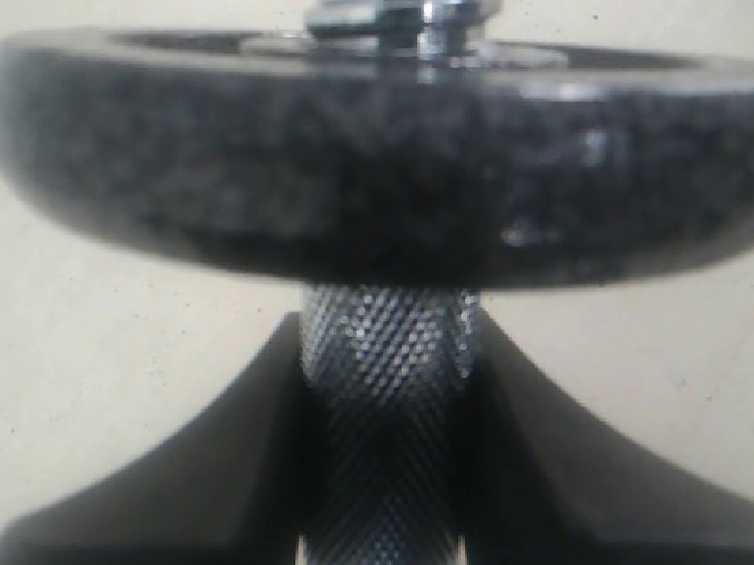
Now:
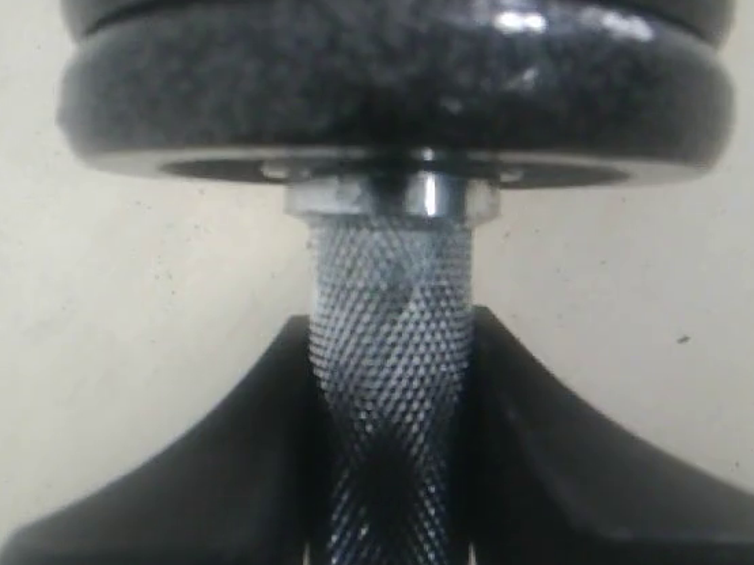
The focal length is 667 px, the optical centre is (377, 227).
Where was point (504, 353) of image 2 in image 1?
on the gripper
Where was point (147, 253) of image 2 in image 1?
[139, 368]
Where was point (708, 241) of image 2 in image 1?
[546, 331]
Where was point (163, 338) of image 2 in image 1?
[153, 437]
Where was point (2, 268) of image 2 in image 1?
[16, 389]
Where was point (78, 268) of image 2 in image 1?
[81, 384]
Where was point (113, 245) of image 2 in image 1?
[111, 363]
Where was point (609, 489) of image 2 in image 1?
on the gripper
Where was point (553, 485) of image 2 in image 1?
on the gripper
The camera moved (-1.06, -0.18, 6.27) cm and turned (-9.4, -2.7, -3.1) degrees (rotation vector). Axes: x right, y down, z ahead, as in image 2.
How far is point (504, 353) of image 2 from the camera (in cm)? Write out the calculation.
In image 1: it moves with the camera, so can't triangulate
Estimated depth ≈ 10.4 cm
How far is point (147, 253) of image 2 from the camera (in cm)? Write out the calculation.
In image 1: (139, 368)
Lens distortion: small
With the camera's turn undone = (139, 368) rotated by (9.4, 2.7, 3.1) degrees = (174, 244)
Disparity in x = 174 − 147 = 27 px
Pixels from centre = 174 − 377 = -203 px
Depth = (focal length × move right − pixels from centre × move ahead) / disparity = (667 × (-1.06) − (-203) × 6.27) / 27 = (-707.02 − (-1272.81)) / 27 = 565.79 / 27 = 21.0 cm
